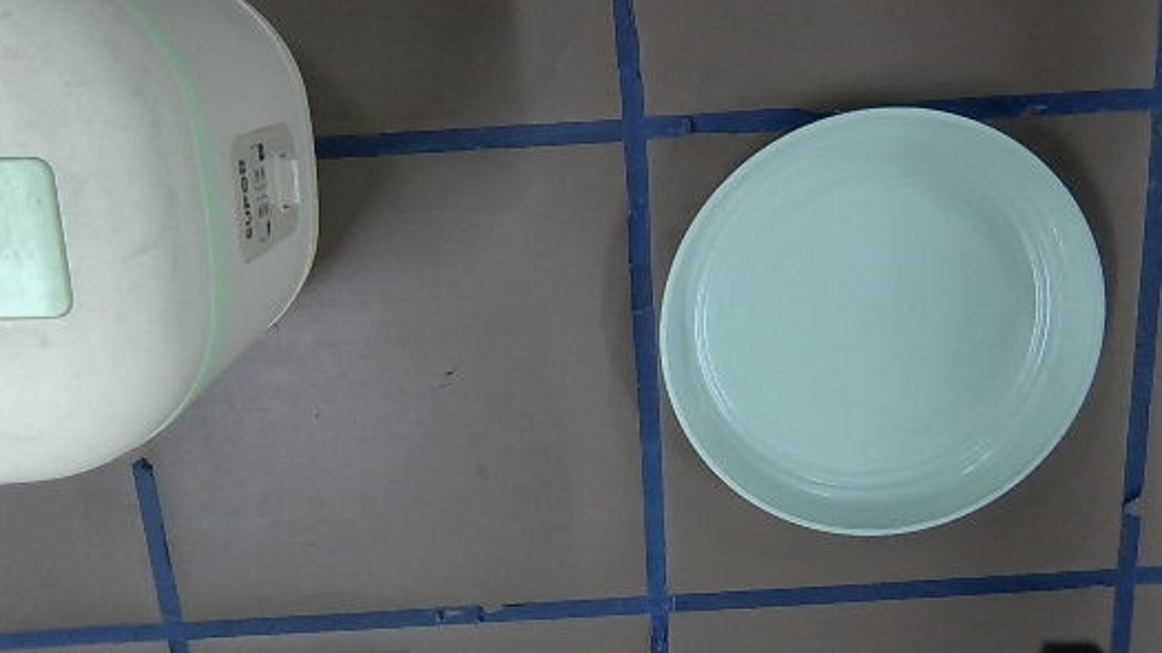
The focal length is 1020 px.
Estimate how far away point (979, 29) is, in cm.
44.8
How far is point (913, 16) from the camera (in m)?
0.446
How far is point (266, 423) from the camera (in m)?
0.491
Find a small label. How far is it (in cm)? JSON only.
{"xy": [264, 156], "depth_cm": 36.1}
